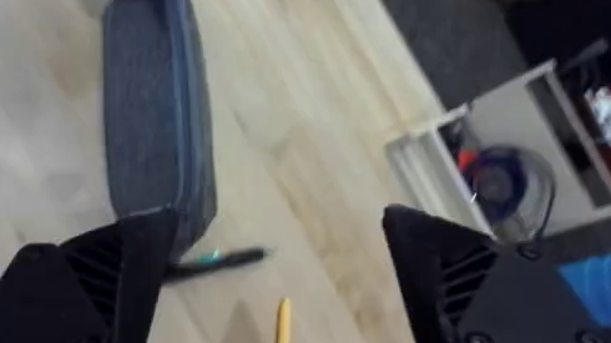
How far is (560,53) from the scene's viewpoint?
8.995 ft

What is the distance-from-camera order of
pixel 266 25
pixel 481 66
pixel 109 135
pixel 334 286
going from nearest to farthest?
pixel 109 135
pixel 334 286
pixel 266 25
pixel 481 66

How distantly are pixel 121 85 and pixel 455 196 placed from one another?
1.247 feet

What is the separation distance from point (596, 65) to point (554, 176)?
266.5cm

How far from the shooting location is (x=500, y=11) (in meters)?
2.835

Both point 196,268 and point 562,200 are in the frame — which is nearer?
point 196,268

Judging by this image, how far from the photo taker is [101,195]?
13.47 inches

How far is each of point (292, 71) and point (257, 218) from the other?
180mm

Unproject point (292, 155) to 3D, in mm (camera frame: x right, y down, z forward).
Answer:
(-14, -16, 461)

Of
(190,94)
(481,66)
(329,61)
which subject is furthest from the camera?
(481,66)

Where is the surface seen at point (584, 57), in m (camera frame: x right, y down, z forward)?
(1.582, -0.646, 2.714)

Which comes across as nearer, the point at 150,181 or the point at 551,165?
the point at 150,181

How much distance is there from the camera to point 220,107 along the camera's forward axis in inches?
17.02

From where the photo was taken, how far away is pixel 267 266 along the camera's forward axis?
0.400 meters

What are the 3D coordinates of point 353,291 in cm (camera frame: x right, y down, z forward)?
(4.6, 11.6, 44.2)

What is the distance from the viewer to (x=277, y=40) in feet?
1.669

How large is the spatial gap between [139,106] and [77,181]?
0.251ft

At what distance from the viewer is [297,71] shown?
50.8 centimetres

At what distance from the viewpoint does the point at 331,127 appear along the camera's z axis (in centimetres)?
50.5

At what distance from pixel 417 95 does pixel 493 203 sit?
0.168m

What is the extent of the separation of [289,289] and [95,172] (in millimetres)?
191

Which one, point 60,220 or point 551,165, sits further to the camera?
point 551,165

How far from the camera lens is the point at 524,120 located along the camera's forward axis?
0.537 m
